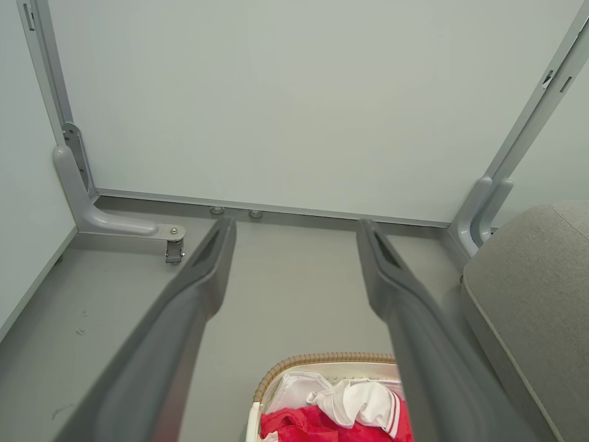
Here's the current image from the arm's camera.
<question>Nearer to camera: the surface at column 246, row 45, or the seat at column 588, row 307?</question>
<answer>seat at column 588, row 307</answer>
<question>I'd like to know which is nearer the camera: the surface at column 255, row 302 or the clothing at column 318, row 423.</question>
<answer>clothing at column 318, row 423</answer>
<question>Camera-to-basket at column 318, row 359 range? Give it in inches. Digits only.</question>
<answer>16.6</answer>
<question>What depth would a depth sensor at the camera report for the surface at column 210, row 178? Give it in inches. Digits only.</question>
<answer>29.4</answer>
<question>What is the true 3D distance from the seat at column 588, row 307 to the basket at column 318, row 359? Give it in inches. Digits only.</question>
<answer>15.5</answer>
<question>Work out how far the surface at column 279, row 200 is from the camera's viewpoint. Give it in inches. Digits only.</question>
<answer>31.5</answer>
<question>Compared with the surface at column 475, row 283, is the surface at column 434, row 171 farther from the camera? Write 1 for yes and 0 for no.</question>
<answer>1</answer>
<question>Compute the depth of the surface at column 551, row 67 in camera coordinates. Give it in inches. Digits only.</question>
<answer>25.1</answer>
